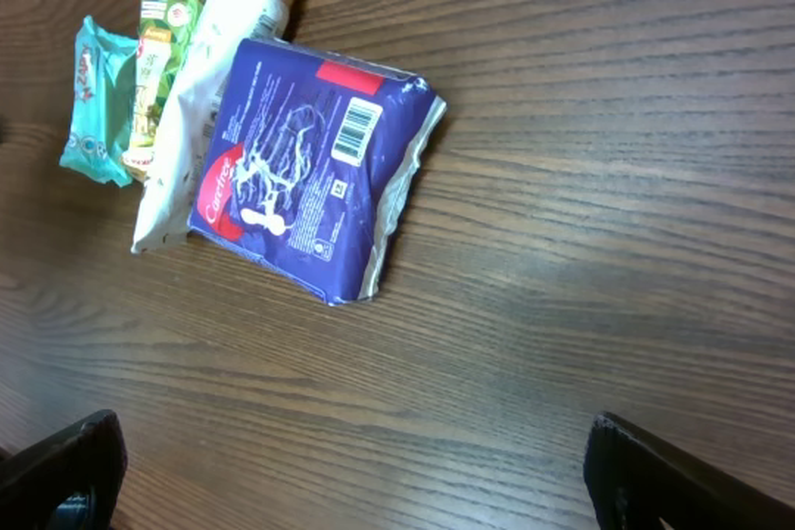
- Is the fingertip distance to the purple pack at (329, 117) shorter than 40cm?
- yes
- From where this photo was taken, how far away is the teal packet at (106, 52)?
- 37cm
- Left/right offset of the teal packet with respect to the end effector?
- left 19cm
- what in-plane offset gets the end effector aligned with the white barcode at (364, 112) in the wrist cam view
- right 1cm, then up 4cm
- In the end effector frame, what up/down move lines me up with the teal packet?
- up 7cm
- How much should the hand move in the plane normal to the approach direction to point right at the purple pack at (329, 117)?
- left 1cm, then up 4cm
